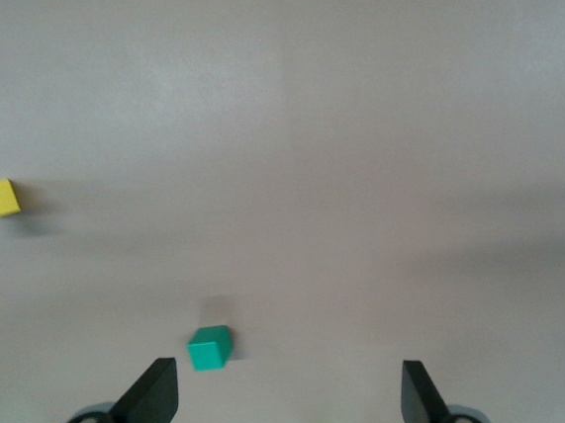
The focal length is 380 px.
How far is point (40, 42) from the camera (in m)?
0.52
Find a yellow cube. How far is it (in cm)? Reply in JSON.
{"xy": [8, 198], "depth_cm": 57.3}
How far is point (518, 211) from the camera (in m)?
0.53
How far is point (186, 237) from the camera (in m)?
0.58
